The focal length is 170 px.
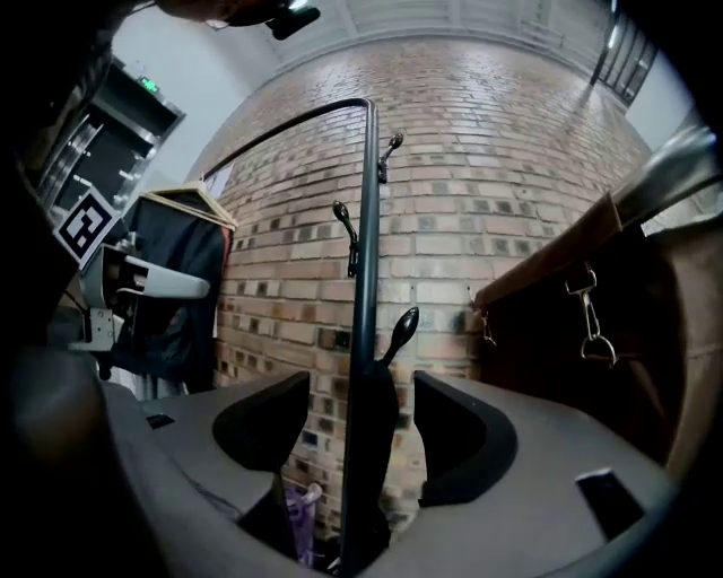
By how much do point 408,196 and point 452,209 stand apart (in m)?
0.129

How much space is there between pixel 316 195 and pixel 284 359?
542mm

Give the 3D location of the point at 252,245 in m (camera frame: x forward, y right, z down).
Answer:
(0.579, -0.420, -0.165)

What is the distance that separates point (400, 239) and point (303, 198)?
39.1 centimetres

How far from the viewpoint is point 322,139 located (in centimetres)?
61.9

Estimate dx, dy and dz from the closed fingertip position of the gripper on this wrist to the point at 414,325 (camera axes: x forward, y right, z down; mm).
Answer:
(53, 57, -17)

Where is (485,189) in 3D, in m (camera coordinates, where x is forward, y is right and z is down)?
(0.394, 0.357, -0.290)

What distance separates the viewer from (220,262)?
556 mm

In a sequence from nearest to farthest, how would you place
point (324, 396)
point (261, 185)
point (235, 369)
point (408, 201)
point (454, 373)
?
point (454, 373), point (324, 396), point (408, 201), point (235, 369), point (261, 185)

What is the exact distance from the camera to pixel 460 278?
37.3 cm

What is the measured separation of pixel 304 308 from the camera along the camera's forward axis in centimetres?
46.3

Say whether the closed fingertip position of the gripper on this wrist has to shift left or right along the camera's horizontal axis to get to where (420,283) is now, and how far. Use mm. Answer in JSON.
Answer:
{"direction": "right", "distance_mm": 146}

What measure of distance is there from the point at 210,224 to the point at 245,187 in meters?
0.290

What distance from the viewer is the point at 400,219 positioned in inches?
17.38

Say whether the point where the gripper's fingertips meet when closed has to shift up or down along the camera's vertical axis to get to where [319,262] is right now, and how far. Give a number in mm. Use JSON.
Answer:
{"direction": "up", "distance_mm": 128}

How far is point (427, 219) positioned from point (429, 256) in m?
0.108

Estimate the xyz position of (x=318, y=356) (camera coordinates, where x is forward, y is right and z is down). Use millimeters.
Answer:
(425, -117, 178)

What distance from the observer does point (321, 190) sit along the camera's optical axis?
54.1 centimetres

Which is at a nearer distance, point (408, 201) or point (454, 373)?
point (454, 373)

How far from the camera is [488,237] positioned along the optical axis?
0.370 m

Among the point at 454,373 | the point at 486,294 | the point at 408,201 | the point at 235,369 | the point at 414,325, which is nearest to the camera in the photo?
the point at 414,325

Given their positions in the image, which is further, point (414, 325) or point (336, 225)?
point (336, 225)

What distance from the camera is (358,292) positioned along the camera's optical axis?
0.594 feet

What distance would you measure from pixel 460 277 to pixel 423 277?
9.0 centimetres

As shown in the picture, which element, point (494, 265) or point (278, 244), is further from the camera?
point (278, 244)

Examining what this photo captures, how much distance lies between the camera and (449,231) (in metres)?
0.400

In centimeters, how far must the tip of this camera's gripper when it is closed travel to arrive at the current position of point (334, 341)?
33.1
